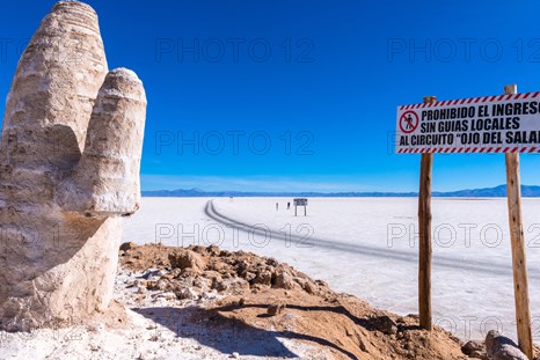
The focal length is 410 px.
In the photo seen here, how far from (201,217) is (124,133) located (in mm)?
30083

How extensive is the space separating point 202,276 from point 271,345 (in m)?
3.37

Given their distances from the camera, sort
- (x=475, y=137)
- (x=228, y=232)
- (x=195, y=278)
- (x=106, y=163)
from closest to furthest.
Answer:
(x=106, y=163) → (x=475, y=137) → (x=195, y=278) → (x=228, y=232)

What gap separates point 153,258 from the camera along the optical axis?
9.59 m

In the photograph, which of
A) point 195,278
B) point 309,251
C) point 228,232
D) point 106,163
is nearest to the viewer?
point 106,163

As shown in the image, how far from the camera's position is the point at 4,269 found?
445cm

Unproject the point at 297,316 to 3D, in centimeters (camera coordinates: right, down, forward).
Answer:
(37, 184, 550)

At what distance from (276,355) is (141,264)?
5.37 meters

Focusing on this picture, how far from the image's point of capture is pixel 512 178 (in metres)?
5.28

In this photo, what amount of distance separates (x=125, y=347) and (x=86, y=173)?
1926 millimetres

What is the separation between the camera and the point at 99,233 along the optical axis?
15.5 ft

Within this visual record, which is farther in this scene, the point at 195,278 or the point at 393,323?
the point at 195,278

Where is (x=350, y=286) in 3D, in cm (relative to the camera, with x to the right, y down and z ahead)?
(207, 274, 1049)

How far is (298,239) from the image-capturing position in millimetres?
19056

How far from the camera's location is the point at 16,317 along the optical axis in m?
4.42

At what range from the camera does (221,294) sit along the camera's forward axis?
22.2 feet

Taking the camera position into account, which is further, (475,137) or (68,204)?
(475,137)

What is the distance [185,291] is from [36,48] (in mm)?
4027

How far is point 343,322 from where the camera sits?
5752mm

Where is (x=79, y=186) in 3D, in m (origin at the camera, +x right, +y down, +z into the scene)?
(-1.95, 0.07, 4.16)

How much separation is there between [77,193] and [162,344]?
1917 mm

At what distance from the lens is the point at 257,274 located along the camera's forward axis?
7.83m

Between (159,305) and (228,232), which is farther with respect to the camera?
(228,232)
